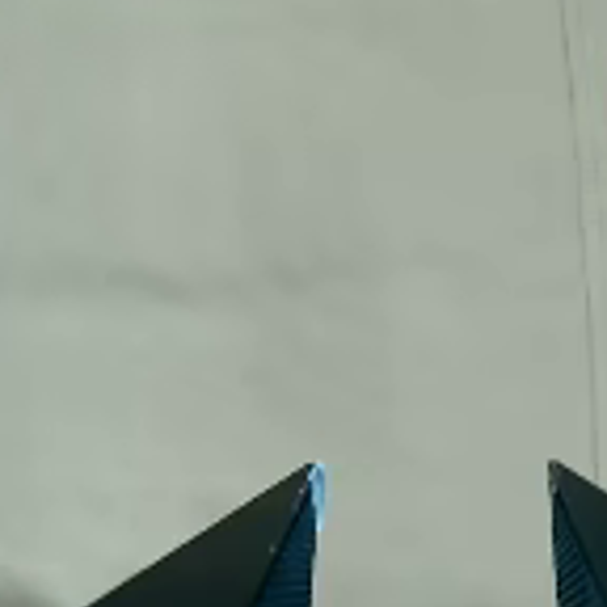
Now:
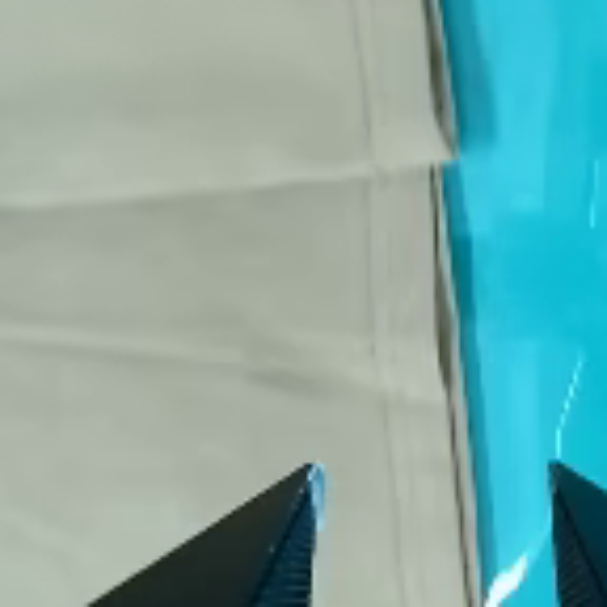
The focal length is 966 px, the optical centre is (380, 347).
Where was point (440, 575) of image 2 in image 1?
hidden
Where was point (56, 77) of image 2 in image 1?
[269, 20]
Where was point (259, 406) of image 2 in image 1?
[423, 317]
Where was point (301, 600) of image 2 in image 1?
on the gripper
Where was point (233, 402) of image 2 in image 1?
[401, 313]
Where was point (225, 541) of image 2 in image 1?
on the gripper
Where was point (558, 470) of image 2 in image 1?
on the gripper
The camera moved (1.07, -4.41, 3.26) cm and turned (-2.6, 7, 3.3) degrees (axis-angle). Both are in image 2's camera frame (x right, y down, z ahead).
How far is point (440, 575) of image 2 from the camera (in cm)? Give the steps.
Same point in image 1: hidden, so can't triangulate
Estimated depth ~ 30.7 cm
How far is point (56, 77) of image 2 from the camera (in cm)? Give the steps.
Same point in image 1: (269, 20)
Lens distortion: small
With the camera's turn undone = (269, 20) rotated by (2.6, -7, -3.3) degrees = (123, -27)
Parallax in y = -27 - 77 = -104 px
Pixels from centre = -27 - 347 = -374 px
Depth = (focal length * move down - pixels from centre * move ahead) / parallax = (966 * (-4.41) - (-374) * 3.26) / (-104) = (-4260.06 - (-1219.24)) / (-104) = -3040.82 / (-104) = 29.2 cm
